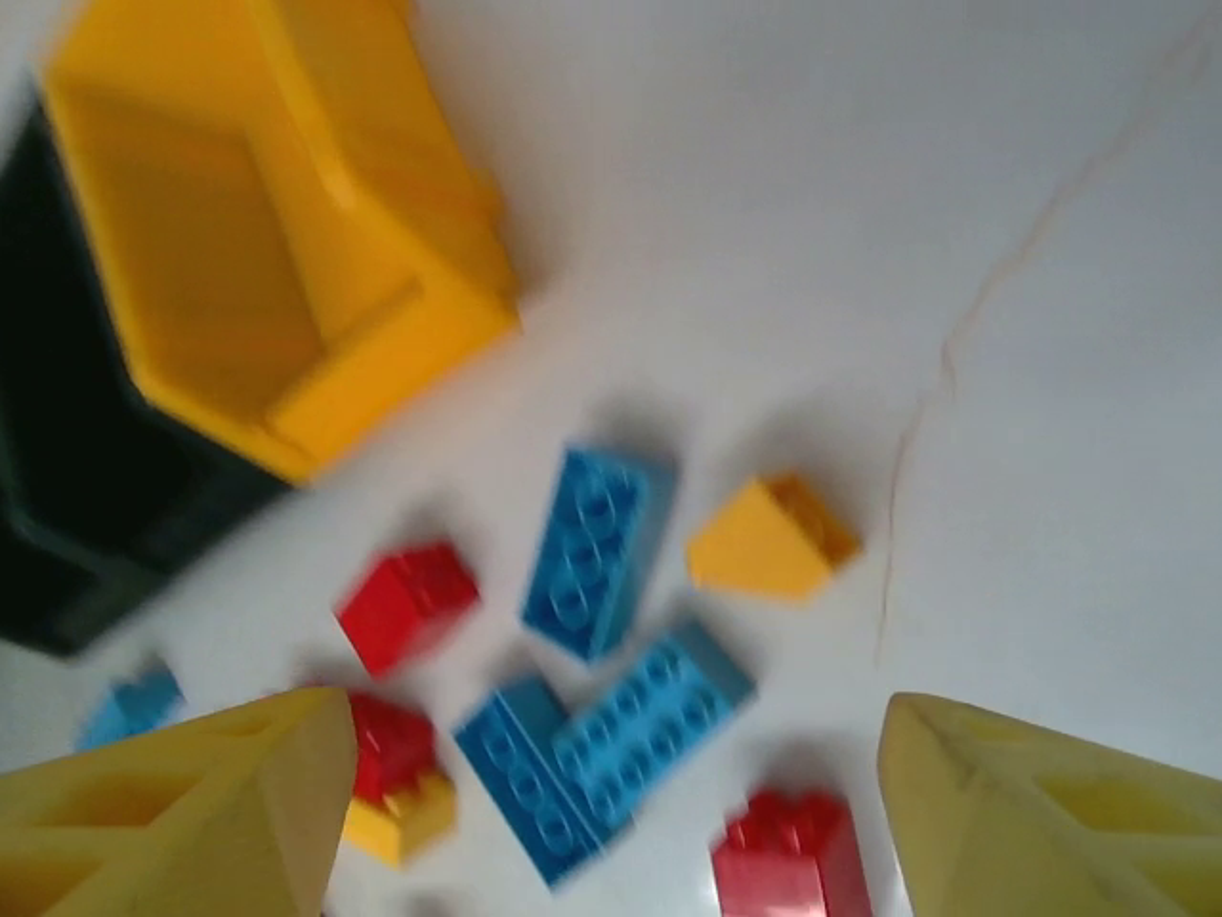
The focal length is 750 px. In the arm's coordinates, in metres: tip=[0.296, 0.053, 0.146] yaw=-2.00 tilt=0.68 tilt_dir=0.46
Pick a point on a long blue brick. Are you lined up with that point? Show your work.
Long blue brick: pixel (613, 497)
Spot straight below the gripper: (866, 559)
Gap right in the picture ≈ -0.070 m
Gap up in the picture ≈ 0.014 m
Picture right, in the arm's axes = (cos(yaw), sin(yaw)) = (cos(-2.00), sin(-2.00)) = (-0.416, -0.909)
Picture up, in the arm's axes = (-sin(yaw), cos(yaw)) = (0.909, -0.416)
Move = gap right · picture right + gap up · picture up = -0.070 · (-0.416, -0.909) + 0.014 · (0.909, -0.416) = (0.042, 0.058) m
Goal = tip + move = (0.296, 0.053) + (0.042, 0.058) = (0.338, 0.111) m
Distance to move = √(0.042² + 0.058²) = 0.072 m
Lined up (within 0.02 m)? 0.072 ≥ 0.02, so no
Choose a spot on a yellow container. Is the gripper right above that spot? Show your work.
Yellow container: pixel (291, 220)
Spot straight below the gripper: (866, 559)
Gap right in the picture ≈ -0.244 m
Gap up in the picture ≈ 0.123 m
Picture right, in the arm's axes = (cos(yaw), sin(yaw)) = (cos(-2.00), sin(-2.00)) = (-0.416, -0.909)
Picture up, in the arm's axes = (-sin(yaw), cos(yaw)) = (0.909, -0.416)
Move = gap right · picture right + gap up · picture up = -0.244 · (-0.416, -0.909) + 0.123 · (0.909, -0.416) = (0.213, 0.171) m
Goal = tip + move = (0.296, 0.053) + (0.213, 0.171) = (0.509, 0.224) m
Distance to move = √(0.213² + 0.171²) = 0.273 m
Lined up (within 0.02 m)? 0.273 ≥ 0.02, so no
